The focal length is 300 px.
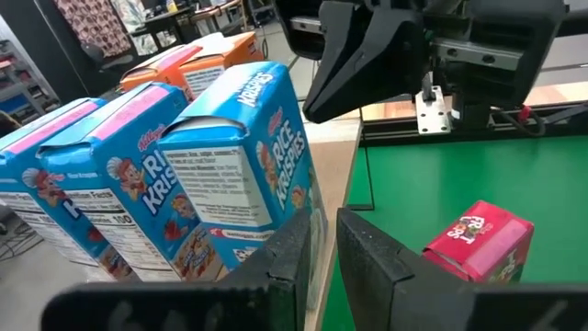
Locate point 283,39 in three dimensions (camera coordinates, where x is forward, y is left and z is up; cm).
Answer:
(469.9, 21.0, 204.4)

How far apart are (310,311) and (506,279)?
0.510ft

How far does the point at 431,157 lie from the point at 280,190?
1.366 ft

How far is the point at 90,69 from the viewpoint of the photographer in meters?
4.428

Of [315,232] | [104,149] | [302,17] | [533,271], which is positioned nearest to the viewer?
[104,149]

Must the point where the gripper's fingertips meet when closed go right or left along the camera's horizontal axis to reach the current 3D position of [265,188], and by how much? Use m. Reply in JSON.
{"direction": "left", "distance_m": 0.023}

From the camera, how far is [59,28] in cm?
407.4

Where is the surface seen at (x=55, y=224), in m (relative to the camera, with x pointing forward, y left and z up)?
(0.172, 0.141, -0.033)

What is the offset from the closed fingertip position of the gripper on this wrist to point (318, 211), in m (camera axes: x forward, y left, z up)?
(0.084, -0.004, -0.009)

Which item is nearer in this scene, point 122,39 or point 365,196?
point 365,196

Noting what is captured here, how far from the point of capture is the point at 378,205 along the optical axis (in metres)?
0.430

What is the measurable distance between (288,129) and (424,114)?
479mm

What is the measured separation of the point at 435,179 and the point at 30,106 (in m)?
5.059

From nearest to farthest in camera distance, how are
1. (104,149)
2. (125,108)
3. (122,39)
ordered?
(104,149) < (125,108) < (122,39)

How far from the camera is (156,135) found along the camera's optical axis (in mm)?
165

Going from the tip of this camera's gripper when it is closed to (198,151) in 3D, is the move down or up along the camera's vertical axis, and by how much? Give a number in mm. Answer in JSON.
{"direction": "up", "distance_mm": 25}

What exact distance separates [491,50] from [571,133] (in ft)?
1.379

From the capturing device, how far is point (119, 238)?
0.545 ft

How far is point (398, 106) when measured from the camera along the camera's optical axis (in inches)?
25.43

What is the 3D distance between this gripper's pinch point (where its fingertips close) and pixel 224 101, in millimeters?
61

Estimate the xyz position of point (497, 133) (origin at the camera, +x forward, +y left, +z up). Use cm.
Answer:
(47.5, -32.3, 5.5)

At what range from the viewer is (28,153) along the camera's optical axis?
6.14 inches

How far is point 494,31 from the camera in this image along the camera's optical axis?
0.511ft

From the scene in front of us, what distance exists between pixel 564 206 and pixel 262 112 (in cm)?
41.2

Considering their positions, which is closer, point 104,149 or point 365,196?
point 104,149

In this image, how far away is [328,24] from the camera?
0.198 metres

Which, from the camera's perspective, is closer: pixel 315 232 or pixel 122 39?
pixel 315 232
